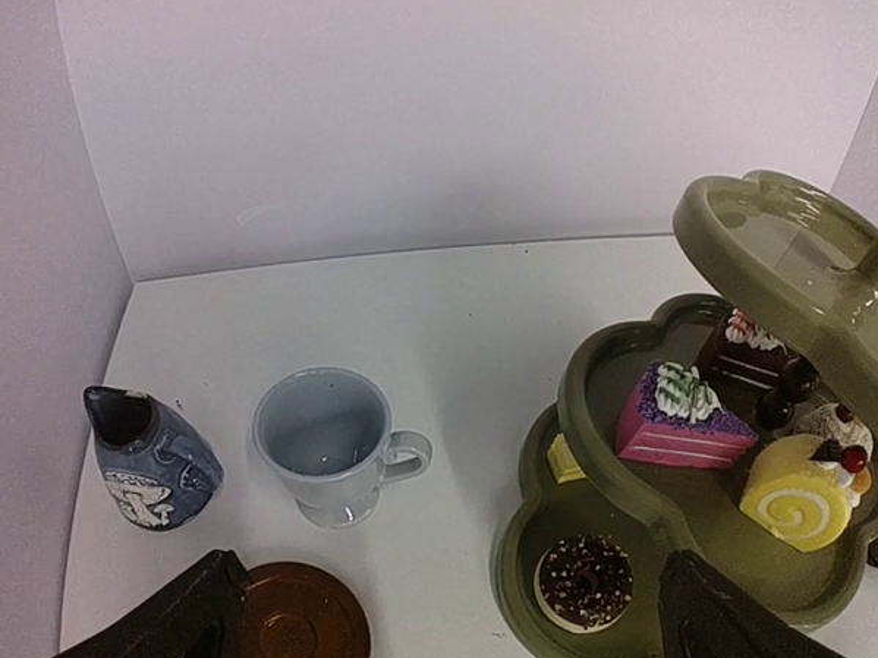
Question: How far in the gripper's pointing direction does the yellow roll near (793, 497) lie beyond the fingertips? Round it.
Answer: Only counting the approach direction, the yellow roll near (793, 497) is forward of the fingertip plane by 8 cm.

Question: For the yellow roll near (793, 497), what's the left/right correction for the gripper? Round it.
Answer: To line the gripper up with the yellow roll near (793, 497), it needs to move 16 cm right.

